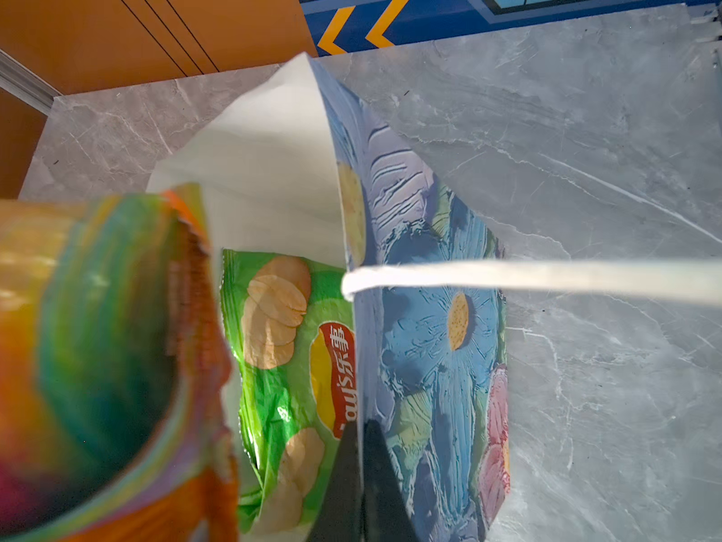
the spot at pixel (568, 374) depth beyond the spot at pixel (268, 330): 13.3 cm
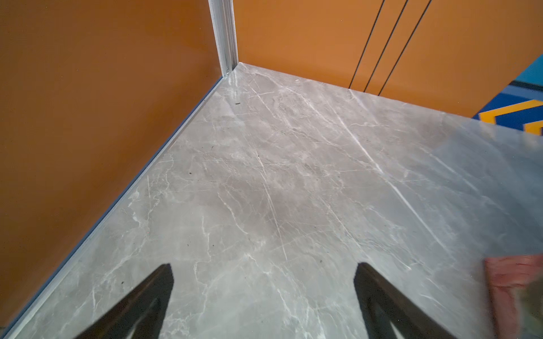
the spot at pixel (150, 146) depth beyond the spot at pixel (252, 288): 14.0 cm
